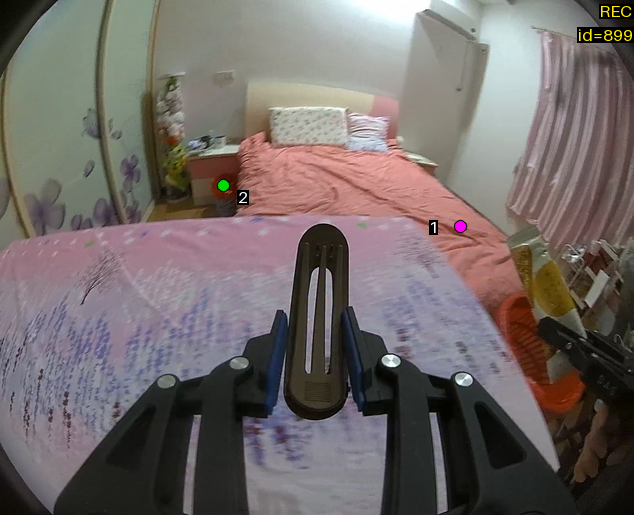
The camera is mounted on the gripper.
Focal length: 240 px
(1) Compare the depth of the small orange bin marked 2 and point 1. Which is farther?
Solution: the small orange bin marked 2
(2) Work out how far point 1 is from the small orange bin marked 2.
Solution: 1.58 metres
